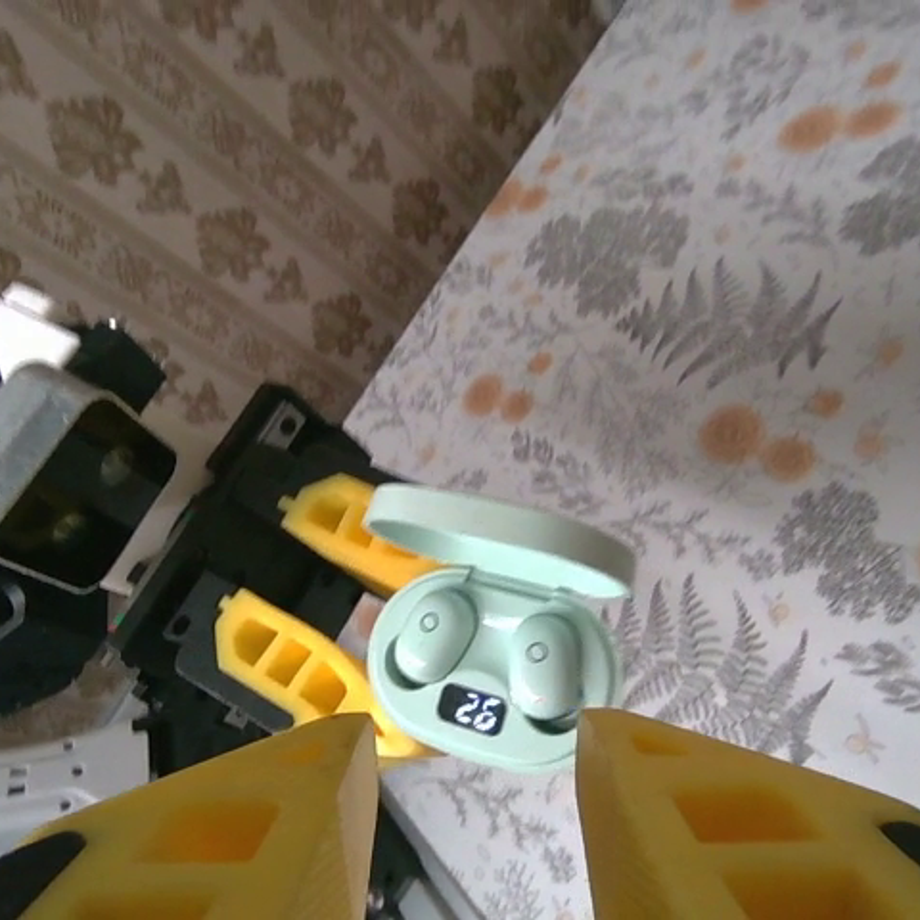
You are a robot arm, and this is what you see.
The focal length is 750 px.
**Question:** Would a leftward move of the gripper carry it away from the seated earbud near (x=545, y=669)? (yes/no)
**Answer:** Yes

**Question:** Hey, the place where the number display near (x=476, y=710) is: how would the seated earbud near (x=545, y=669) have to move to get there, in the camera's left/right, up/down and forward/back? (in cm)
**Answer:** 1.4 cm left, then 1.0 cm down, then 0.6 cm forward

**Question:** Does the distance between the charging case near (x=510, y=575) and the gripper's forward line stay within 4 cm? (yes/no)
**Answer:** Yes

